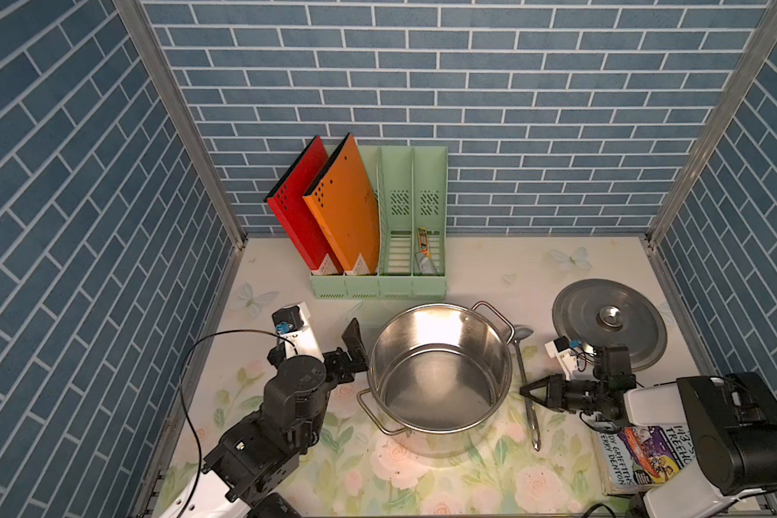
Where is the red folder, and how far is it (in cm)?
(287, 197), 90.6 cm
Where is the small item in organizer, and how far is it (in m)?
(427, 264), 1.147 m
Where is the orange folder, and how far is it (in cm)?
(343, 200), 90.9 cm
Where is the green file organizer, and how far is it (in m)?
(412, 186), 1.125 m
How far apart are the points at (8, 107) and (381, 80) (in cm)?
60.2
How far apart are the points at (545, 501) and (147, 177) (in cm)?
98.7
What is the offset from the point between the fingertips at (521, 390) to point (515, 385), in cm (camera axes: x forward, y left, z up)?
2.9, 0.7, 0.2
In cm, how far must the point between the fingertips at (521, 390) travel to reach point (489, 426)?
10.9
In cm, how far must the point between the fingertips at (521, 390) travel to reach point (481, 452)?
15.1
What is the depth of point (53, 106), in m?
0.652
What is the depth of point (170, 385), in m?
0.952
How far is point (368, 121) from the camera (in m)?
0.995
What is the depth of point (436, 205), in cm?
118.8
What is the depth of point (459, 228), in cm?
125.9
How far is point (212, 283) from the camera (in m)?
1.134
